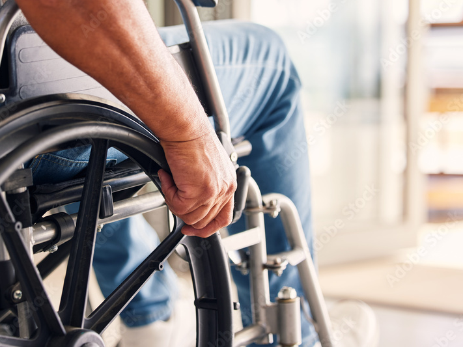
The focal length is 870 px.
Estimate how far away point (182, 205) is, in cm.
109.2
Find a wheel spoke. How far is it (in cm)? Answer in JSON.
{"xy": [84, 239], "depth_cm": 105.3}
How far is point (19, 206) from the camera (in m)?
1.001
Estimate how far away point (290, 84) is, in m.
1.535
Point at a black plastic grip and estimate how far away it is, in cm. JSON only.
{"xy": [240, 192], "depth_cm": 123.5}
